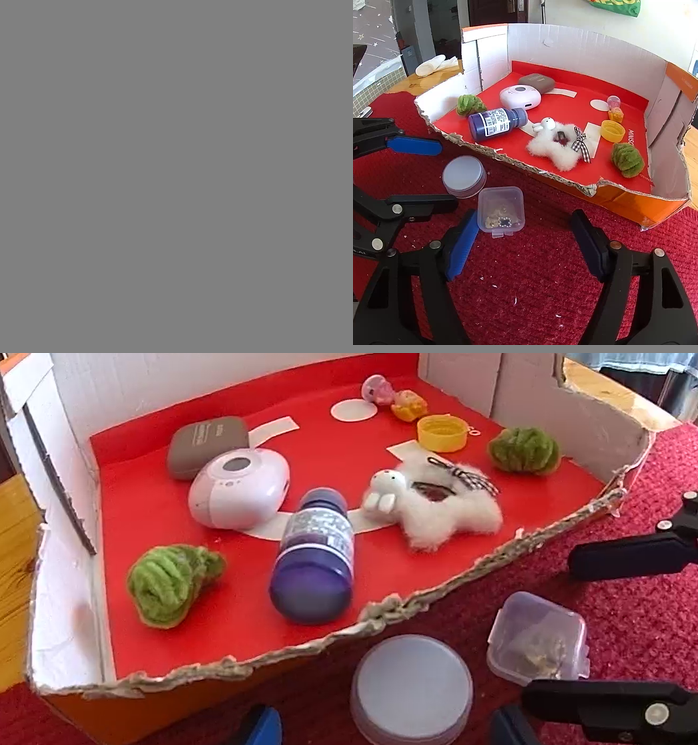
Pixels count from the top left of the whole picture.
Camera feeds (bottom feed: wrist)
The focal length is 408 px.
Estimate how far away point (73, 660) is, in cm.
10.1
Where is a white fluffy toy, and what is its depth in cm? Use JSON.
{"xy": [440, 502], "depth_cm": 16.6}
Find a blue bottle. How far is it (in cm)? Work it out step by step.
Position in the image: (313, 555)
Edges: (279, 548), (354, 566)
Size in the image = sqrt((354 - 279)**2 + (566 - 548)**2) = 77 px
Actual size ~ 2.4 cm
Depth = focal length * actual size / size in the image = 408 * 2.4 / 77 = 12.7 cm
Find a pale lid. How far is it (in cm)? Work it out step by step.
Position in the image: (410, 695)
Edges: (352, 680), (470, 710)
Size in the image = sqrt((470 - 352)**2 + (710 - 680)**2) = 122 px
Actual size ~ 3.6 cm
Depth = focal length * actual size / size in the image = 408 * 3.6 / 122 = 12.0 cm
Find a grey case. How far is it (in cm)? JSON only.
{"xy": [207, 446], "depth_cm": 19.1}
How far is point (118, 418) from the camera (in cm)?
19.4
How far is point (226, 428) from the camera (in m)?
0.20
